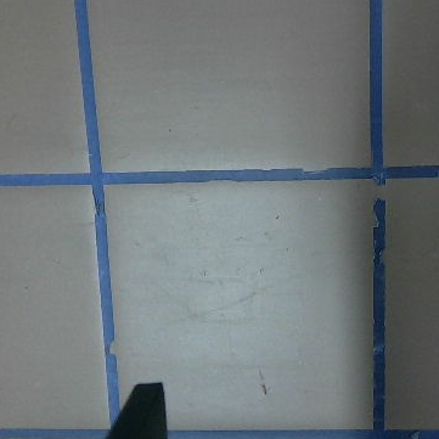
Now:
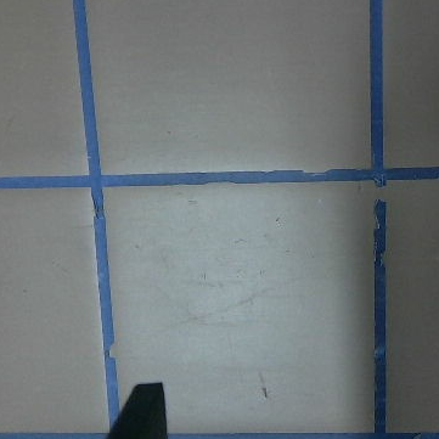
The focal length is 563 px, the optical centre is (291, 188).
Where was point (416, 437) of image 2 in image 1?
[415, 434]
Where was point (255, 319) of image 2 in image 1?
[255, 316]
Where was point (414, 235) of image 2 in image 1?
[413, 233]
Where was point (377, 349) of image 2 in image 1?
[376, 347]
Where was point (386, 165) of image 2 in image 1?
[385, 164]
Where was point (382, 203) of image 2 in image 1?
[381, 202]
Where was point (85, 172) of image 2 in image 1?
[86, 169]
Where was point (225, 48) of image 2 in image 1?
[226, 46]
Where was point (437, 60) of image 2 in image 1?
[436, 59]
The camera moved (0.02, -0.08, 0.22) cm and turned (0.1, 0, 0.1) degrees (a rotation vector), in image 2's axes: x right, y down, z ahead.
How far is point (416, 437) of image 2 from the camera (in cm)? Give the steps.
Same point in image 1: (415, 434)
Lens distortion: small
Corrected for the turn = (415, 434) rotated by (-0.1, 0, -0.1) degrees = (416, 435)
Shift in y = 435 - 437 = -2 px, too small to triangulate
Estimated depth ≈ 50.5 cm
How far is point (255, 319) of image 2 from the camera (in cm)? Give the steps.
Same point in image 1: (255, 316)
Lens distortion: small
Corrected for the turn = (255, 316) rotated by (-0.1, 0, -0.1) degrees = (255, 317)
Shift in y = 317 - 319 = -2 px, too small to triangulate
Estimated depth ≈ 49.2 cm
